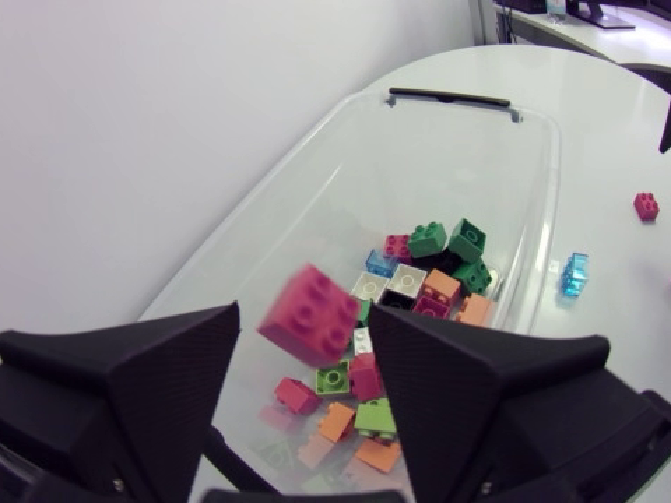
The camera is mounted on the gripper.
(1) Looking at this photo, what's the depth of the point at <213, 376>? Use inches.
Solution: Approx. 3.0in
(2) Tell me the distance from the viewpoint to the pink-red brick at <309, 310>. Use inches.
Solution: Approx. 4.1in
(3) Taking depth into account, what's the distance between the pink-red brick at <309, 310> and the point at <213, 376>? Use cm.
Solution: Approx. 4.0cm
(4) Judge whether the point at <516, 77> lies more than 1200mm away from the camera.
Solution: No
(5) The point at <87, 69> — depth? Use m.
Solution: Approx. 0.248m
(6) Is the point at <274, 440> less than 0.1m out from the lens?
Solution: No
